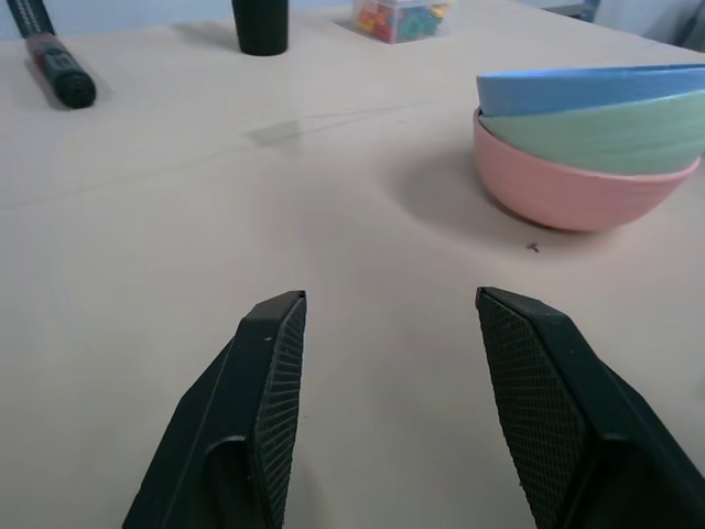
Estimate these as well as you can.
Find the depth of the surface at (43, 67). About 0.451 m.
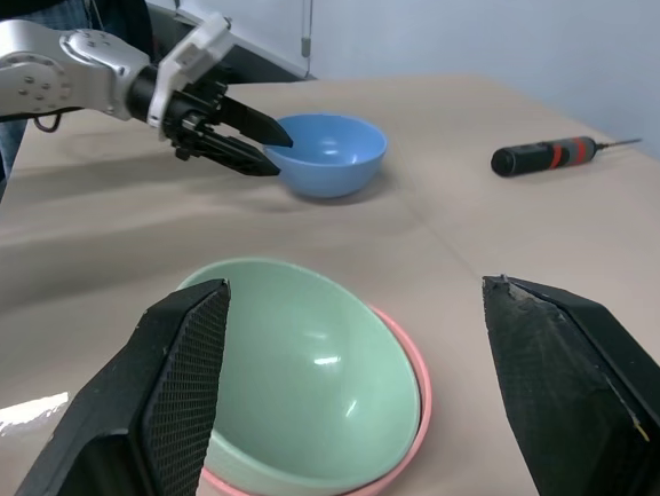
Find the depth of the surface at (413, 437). About 0.217 m.
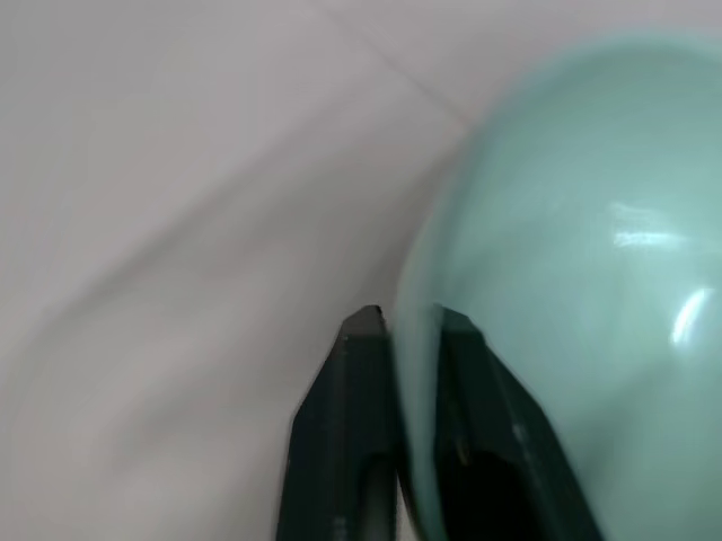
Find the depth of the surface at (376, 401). About 0.062 m.
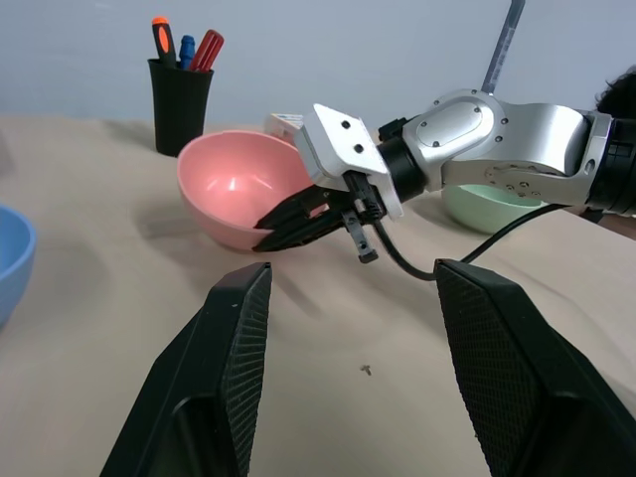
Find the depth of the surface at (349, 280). About 0.355 m.
